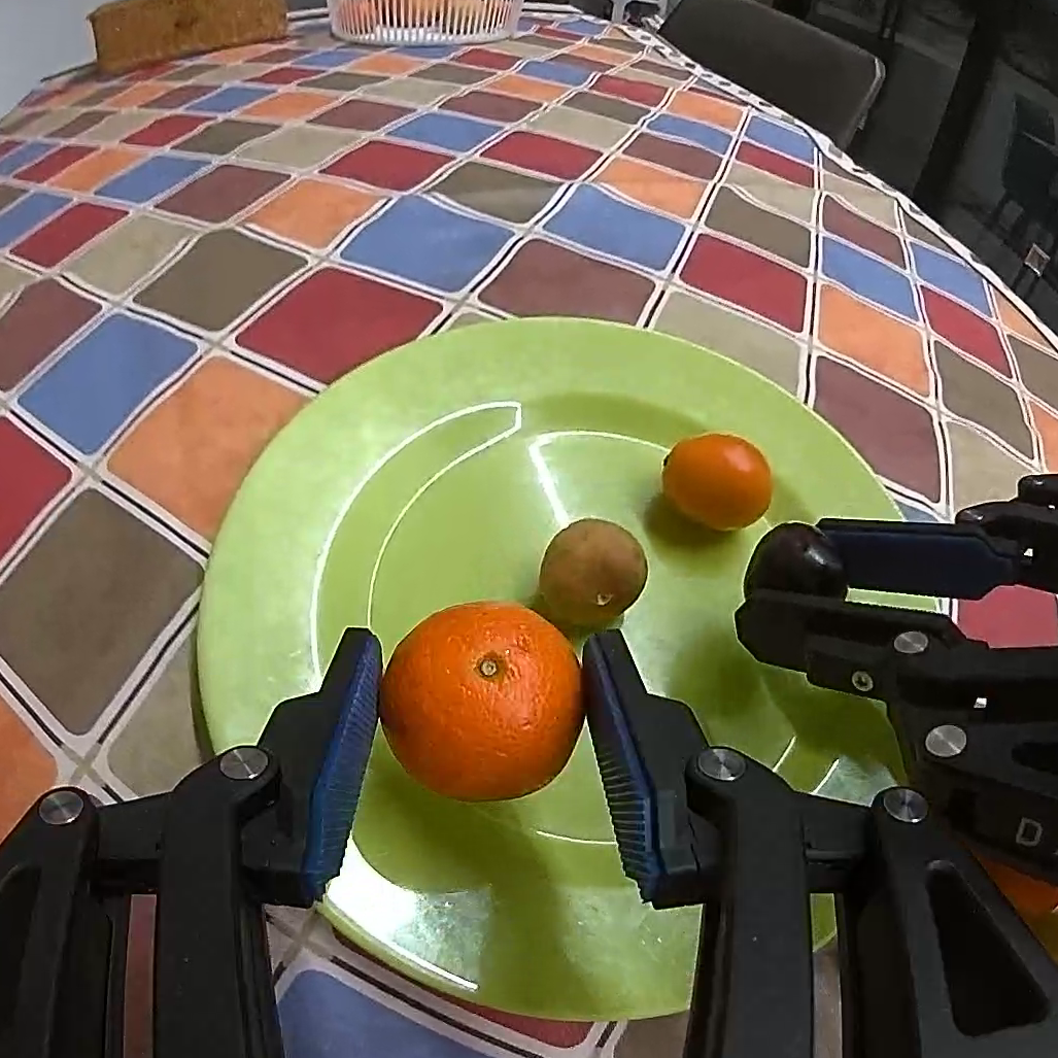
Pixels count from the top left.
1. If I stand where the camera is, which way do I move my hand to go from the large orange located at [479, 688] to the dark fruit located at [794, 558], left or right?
Right.
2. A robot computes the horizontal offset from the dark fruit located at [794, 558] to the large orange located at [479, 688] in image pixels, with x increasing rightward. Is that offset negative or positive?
Negative.
